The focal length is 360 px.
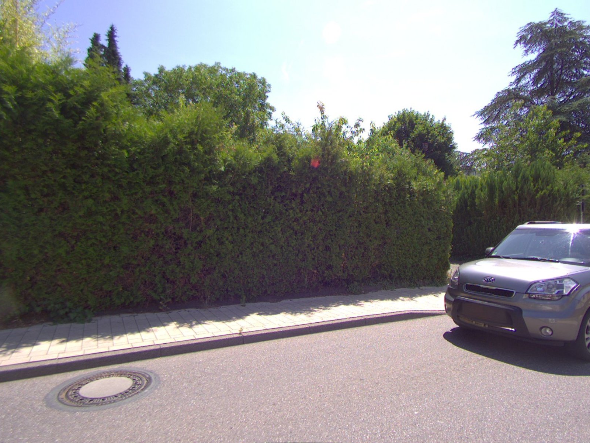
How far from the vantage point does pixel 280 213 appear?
691cm

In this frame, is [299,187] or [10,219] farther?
[299,187]

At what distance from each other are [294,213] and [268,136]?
1.55m

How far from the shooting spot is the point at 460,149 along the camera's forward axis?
2883cm

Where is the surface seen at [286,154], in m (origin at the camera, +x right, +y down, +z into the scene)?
(-0.16, -1.26, 7.14)

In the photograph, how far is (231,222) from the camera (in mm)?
6400

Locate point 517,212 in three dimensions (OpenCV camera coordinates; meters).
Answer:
(8.10, -0.30, 13.09)

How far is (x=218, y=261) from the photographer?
20.7 ft

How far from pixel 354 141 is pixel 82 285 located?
761 centimetres

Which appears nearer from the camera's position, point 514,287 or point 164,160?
point 514,287

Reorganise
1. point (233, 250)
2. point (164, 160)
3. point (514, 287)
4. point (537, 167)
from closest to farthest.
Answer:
point (514, 287)
point (164, 160)
point (233, 250)
point (537, 167)

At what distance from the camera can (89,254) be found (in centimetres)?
535

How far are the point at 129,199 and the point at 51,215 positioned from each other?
3.40ft

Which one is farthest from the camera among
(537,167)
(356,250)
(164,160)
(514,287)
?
(537,167)

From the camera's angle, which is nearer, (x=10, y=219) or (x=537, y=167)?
(x=10, y=219)

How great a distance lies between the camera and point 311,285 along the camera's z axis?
24.2ft

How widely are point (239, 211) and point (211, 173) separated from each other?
0.81 m

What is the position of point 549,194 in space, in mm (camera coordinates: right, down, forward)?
(8787, -886, 12387)

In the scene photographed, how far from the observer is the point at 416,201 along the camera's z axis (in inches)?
340

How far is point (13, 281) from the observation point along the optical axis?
4956 mm

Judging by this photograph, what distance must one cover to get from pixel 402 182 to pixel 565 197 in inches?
304

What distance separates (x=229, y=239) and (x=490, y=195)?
1175 centimetres

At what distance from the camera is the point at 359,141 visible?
10580 mm
